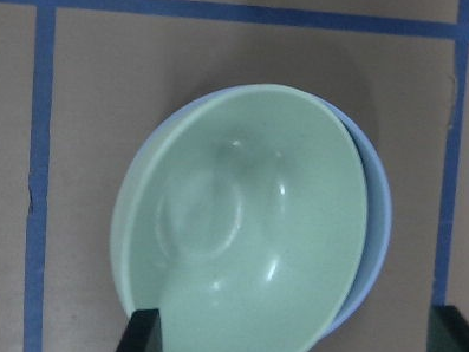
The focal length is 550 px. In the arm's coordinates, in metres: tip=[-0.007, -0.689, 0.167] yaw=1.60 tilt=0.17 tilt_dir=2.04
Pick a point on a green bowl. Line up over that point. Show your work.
Green bowl: pixel (238, 227)
Spot straight below the gripper: (232, 223)
Error right in the picture ≈ 0.003 m
Error up in the picture ≈ -0.003 m
Picture right, in the arm's axes = (cos(yaw), sin(yaw)) = (cos(1.60), sin(1.60)) = (-0.029, 1.000)
Picture up, in the arm's axes = (-sin(yaw), cos(yaw)) = (-1.000, -0.029)
Move = error right · picture right + error up · picture up = 0.003 · (-0.029, 1.000) + (-0.003) · (-1.000, -0.029) = (0.003, 0.003) m
New position = tip + move = (-0.007, -0.689) + (0.003, 0.003) = (-0.004, -0.686) m
Distance to move = √(0.003² + 0.003²) = 0.004 m
Lined up to begin with (within 0.02 m)? 0.004 < 0.02, so yes
